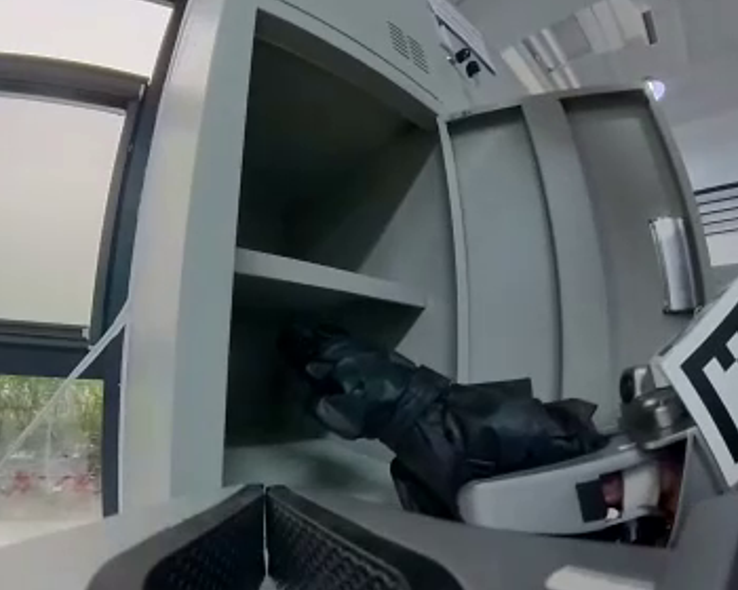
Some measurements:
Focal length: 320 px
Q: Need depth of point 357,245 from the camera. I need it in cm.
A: Seen from the camera, point 357,245 lies at a depth of 49.7cm.
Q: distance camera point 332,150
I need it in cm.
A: Point 332,150 sits 46.4cm from the camera.
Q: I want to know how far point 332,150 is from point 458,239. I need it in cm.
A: The 3D distance between point 332,150 and point 458,239 comes to 23.7cm.
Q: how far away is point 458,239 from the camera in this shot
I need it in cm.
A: From where the picture was taken, point 458,239 is about 35.7cm away.
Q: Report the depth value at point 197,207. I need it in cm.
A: Measured from the camera, point 197,207 is 15.6cm away.
